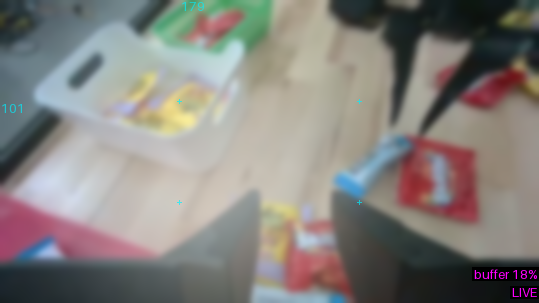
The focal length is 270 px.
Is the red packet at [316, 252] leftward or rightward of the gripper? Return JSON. {"result": "right"}
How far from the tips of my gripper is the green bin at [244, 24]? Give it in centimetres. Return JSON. {"result_cm": 32.3}
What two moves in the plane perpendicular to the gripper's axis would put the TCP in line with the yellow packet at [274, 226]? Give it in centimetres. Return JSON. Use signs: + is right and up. {"right_cm": -0.9, "up_cm": -9.0}
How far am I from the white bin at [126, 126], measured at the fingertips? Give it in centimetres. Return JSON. {"result_cm": 19.7}
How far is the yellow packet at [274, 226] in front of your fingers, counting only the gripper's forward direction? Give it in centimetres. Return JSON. {"result_cm": 11.3}
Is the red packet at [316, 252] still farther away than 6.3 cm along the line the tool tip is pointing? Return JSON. {"result": true}
